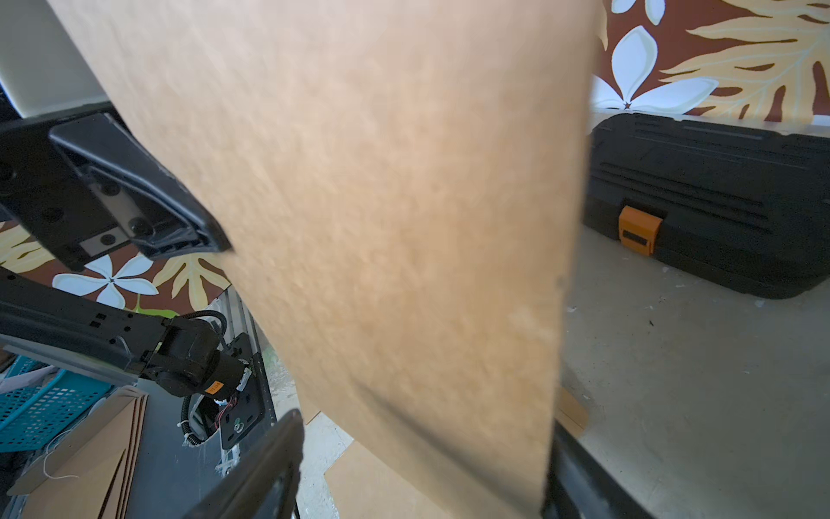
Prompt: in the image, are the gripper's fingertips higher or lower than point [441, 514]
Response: higher

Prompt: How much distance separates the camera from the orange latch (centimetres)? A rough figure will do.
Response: 31

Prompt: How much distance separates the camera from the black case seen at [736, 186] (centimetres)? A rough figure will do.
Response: 27

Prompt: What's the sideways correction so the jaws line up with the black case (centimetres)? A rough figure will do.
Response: 30 to the right

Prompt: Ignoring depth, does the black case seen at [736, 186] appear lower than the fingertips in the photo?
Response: no

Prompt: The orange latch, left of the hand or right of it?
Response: right

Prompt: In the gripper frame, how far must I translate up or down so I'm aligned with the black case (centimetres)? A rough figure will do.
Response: 2 up

